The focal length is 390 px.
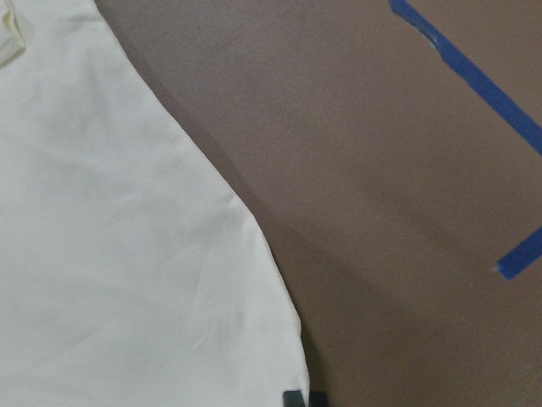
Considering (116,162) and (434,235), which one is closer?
(434,235)

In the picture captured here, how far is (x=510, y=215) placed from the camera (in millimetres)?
194

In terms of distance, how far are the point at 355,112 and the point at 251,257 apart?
9.8 cm

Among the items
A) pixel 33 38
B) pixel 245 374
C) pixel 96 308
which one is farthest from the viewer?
pixel 33 38

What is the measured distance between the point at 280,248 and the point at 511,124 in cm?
13.6

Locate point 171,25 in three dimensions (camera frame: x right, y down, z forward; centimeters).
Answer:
(-6.4, -11.2, 24.8)

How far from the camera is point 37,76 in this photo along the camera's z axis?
25.2cm

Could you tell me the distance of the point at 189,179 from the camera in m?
0.219

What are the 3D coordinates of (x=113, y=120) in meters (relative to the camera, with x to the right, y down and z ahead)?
(-0.095, -0.049, 0.236)

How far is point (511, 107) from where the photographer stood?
203mm

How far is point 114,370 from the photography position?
0.688ft

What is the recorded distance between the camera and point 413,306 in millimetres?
193

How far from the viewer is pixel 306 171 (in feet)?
0.706

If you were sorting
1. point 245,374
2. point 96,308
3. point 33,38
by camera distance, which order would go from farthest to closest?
1. point 33,38
2. point 96,308
3. point 245,374

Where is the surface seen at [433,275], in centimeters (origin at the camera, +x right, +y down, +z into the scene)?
(8.0, 3.6, 19.4)

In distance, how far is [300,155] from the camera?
21.7 cm

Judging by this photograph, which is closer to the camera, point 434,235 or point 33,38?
point 434,235

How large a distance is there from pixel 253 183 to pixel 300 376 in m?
0.101

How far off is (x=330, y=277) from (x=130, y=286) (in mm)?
109

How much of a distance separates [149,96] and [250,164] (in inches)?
2.95

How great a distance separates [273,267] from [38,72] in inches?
7.85

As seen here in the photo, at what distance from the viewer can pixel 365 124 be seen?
215 mm
